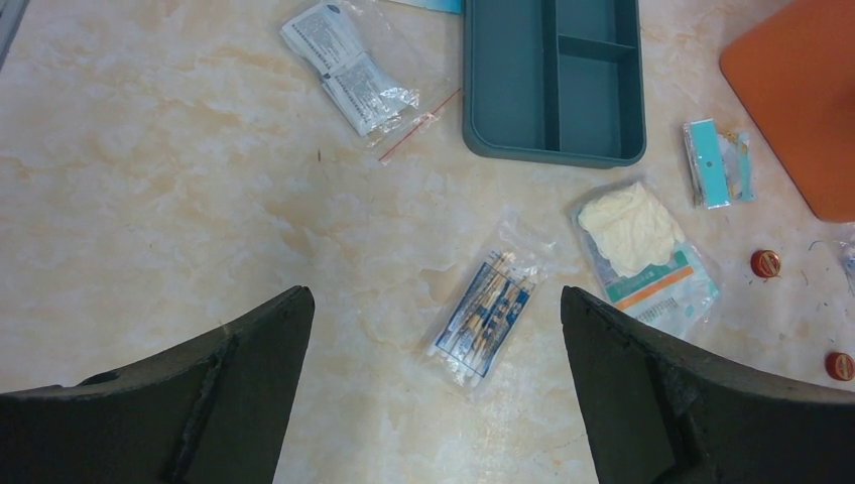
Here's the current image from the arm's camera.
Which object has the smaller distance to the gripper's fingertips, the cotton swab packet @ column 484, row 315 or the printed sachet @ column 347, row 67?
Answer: cotton swab packet
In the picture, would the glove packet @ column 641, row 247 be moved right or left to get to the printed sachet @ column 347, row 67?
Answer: left
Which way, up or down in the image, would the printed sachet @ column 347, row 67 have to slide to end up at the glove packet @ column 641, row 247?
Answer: down
